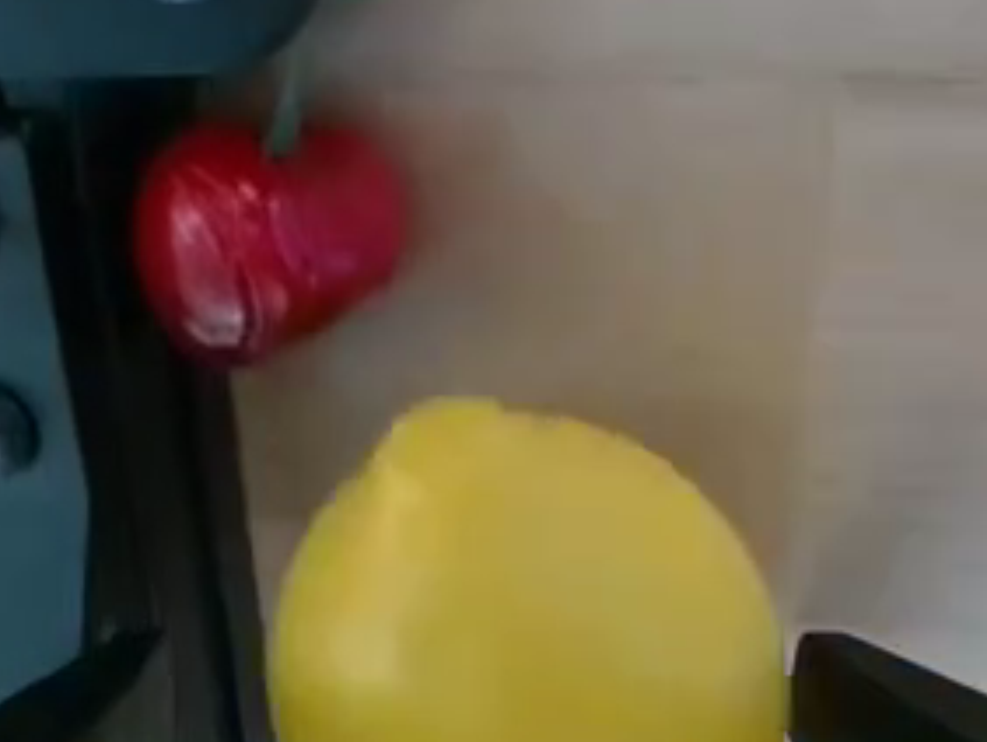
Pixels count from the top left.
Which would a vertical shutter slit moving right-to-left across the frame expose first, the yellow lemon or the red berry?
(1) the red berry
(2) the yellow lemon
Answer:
(2)
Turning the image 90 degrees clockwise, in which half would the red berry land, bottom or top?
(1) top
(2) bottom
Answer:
(1)
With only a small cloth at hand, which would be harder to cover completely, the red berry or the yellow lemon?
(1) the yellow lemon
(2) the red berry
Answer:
(1)
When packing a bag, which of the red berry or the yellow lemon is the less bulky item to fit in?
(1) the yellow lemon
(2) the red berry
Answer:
(2)
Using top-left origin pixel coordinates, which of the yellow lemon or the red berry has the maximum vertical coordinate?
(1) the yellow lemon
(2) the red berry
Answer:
(1)
